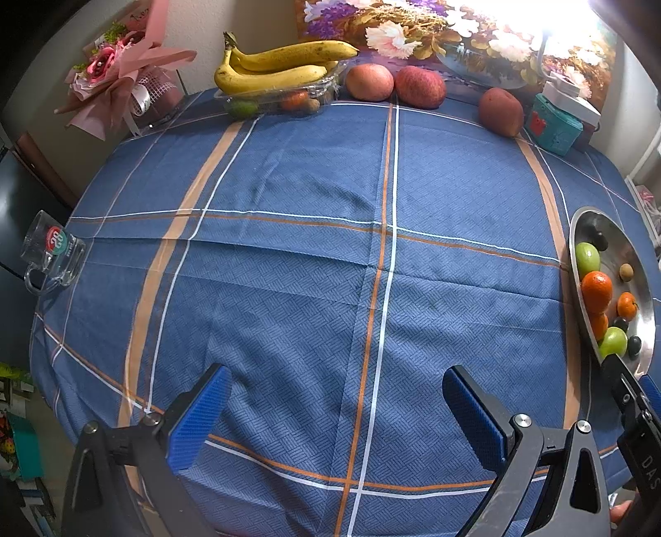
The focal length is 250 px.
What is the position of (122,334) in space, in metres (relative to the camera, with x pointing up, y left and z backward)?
(-0.048, 0.226, -0.198)

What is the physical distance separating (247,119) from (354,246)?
0.931 feet

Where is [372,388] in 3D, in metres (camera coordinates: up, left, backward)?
(-0.071, -0.028, -0.170)

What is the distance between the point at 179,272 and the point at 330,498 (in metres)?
0.24

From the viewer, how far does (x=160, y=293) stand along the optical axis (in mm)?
211

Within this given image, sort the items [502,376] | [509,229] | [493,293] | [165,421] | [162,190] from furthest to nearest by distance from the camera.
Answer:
1. [162,190]
2. [509,229]
3. [493,293]
4. [502,376]
5. [165,421]

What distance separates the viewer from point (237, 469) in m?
0.15

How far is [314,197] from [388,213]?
72 millimetres

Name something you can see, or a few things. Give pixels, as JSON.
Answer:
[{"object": "pink bouquet", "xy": [120, 83]}, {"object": "glass mug", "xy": [52, 256]}, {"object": "clear tray", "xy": [289, 99]}]

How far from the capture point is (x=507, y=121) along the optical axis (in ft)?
0.78

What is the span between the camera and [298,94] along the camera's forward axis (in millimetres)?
271

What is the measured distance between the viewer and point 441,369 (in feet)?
0.56

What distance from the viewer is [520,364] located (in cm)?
16.5

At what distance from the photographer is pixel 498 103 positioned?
0.23 m

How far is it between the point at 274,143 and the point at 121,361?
309mm

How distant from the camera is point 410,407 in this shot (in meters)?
0.16

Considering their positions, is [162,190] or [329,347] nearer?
[329,347]

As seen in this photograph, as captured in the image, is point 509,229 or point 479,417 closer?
point 479,417
